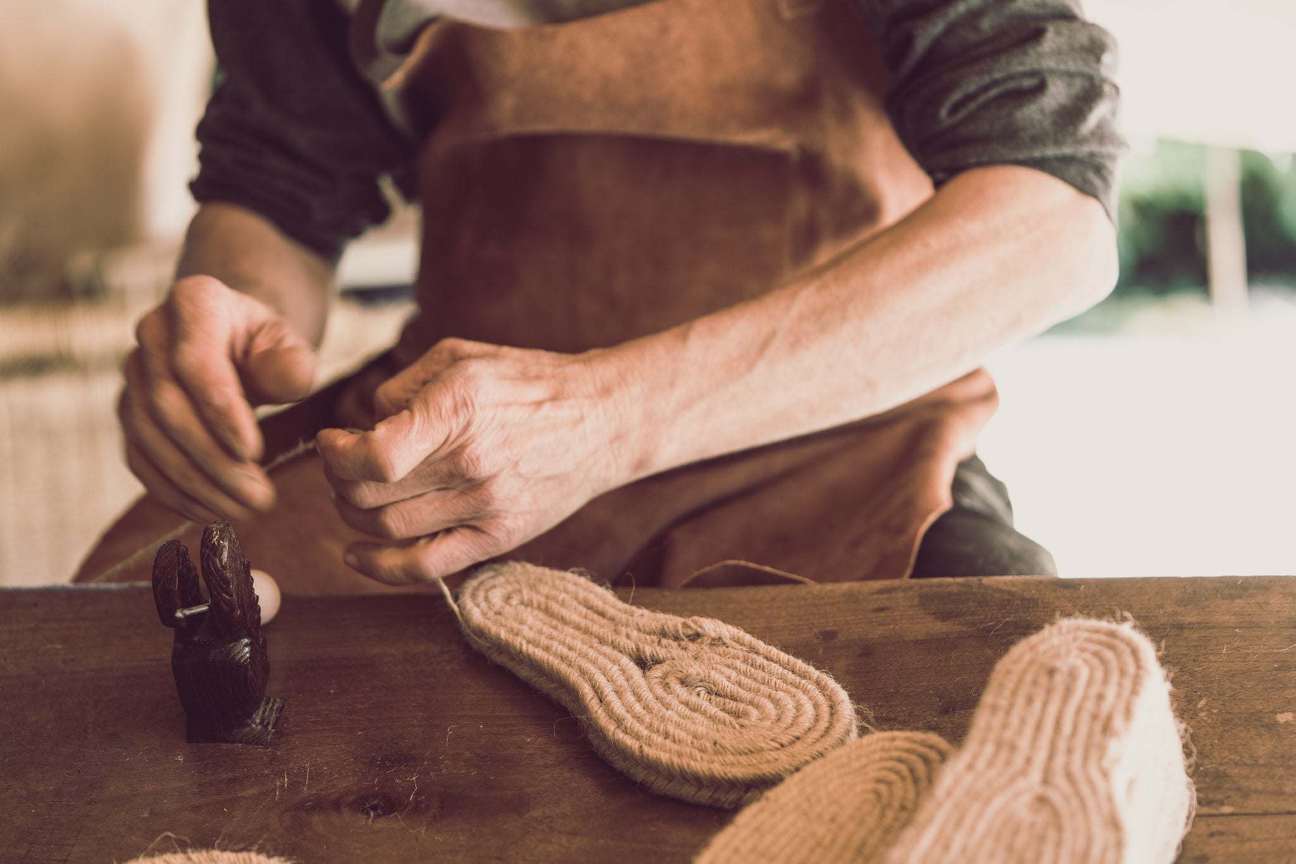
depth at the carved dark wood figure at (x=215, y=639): 61.1 cm
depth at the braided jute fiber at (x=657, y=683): 63.6 cm
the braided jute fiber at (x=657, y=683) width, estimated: 8.2 cm
